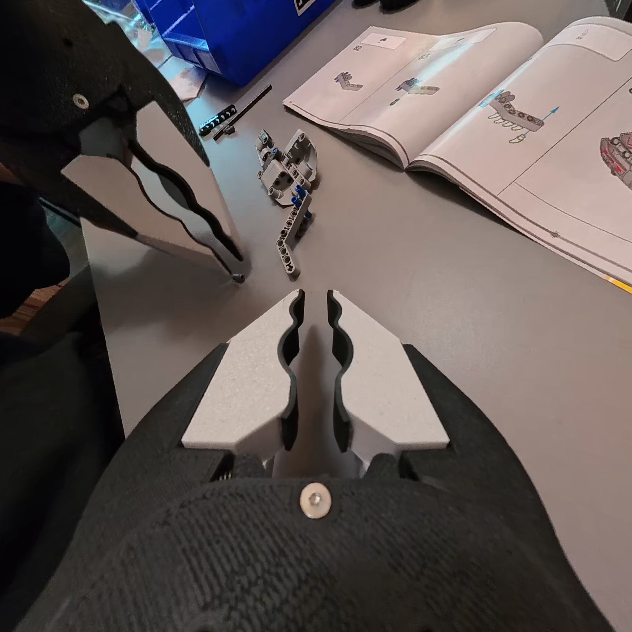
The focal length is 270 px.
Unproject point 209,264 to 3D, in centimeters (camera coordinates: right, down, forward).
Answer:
(-7.7, -3.7, 19.1)

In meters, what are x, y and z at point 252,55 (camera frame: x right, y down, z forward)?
(-0.080, -0.330, 0.337)

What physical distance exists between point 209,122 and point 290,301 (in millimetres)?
345

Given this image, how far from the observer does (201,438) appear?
64mm

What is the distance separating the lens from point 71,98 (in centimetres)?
12.7

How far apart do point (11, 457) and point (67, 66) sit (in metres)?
0.225

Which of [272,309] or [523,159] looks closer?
[272,309]

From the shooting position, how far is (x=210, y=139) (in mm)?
334

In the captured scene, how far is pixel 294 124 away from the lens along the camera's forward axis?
0.275m

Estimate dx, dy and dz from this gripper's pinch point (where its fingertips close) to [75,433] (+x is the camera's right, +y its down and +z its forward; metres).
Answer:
(-0.172, 0.098, 0.037)

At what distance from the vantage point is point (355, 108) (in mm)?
239

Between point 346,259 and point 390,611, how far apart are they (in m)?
0.169

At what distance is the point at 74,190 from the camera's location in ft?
0.444

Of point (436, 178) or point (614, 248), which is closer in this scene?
point (614, 248)

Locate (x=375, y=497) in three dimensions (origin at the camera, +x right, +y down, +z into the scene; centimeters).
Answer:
(1.1, 3.4, 5.0)

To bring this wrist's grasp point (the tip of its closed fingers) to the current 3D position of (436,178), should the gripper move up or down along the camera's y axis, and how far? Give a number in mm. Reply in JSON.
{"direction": "up", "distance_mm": 81}

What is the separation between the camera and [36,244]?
24.8cm

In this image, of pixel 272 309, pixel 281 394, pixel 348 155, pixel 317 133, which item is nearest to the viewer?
pixel 281 394

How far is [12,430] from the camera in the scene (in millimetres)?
180

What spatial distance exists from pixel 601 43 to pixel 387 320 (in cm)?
20.0

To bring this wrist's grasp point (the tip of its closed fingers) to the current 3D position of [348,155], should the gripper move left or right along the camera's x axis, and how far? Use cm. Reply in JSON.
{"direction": "right", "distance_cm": 2.8}

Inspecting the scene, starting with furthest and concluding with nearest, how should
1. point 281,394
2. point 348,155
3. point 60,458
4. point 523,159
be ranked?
point 348,155 > point 60,458 > point 523,159 > point 281,394

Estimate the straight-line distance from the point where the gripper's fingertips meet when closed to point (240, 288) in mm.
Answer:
87

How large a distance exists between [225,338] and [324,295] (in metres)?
0.082

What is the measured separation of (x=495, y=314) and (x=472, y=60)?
0.193 metres

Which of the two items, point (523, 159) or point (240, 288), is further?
point (240, 288)

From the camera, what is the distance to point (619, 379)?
109 mm
